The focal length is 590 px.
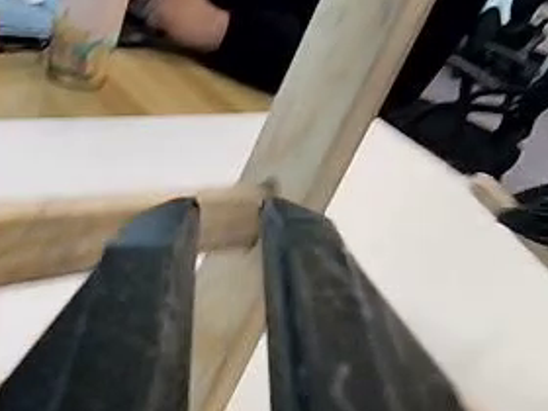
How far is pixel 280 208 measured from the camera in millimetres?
87

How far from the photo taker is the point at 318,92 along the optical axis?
0.18 metres

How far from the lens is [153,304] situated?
0.07 m

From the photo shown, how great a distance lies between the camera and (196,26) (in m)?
0.77

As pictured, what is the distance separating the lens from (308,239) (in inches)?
3.13

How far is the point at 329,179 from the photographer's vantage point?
0.591ft

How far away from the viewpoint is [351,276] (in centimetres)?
7.5
